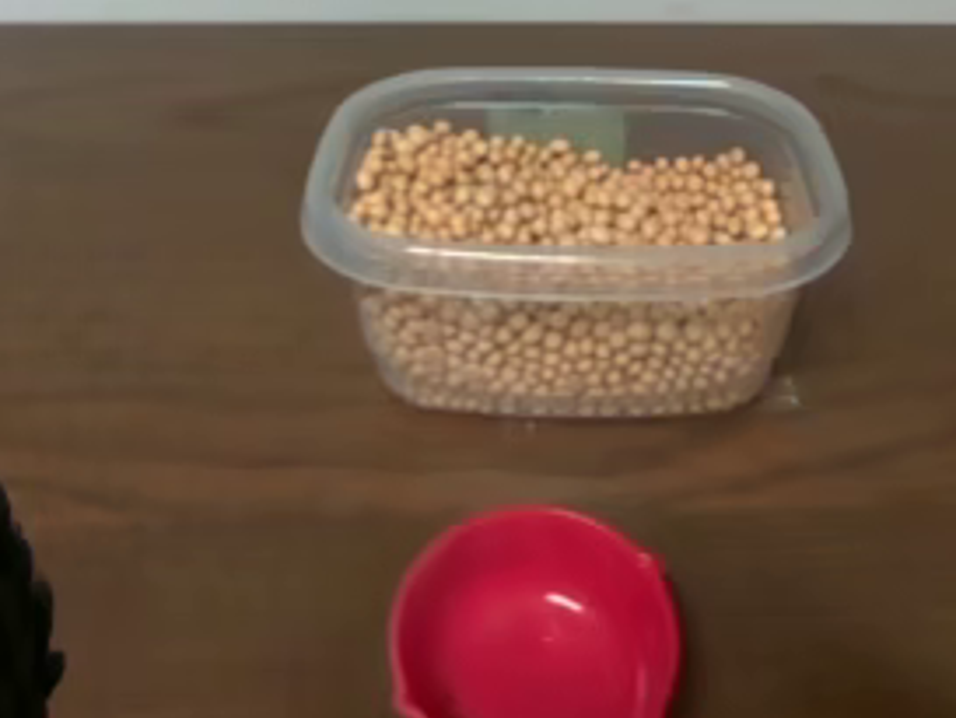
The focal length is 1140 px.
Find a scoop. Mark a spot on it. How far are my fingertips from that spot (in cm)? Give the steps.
Where the fingertips would meet: pixel (581, 614), depth ≈ 9.5 cm
Scoop: pixel (537, 628), depth ≈ 26.9 cm
Ahead = object depth - fingertip depth = 26.9 - 9.5 = 17.4 cm
Right of the fingertips ≈ -1.1 cm
Down from the fingertips ≈ 6.7 cm
Distance = sqrt(ahead^2 + right^2 + down^2) = sqrt(17.4^2 + (-1.1)^2 + 6.7^2) = 18.7 cm
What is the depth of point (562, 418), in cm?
35.1
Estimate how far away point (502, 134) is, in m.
0.392
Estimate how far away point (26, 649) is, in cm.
9.5
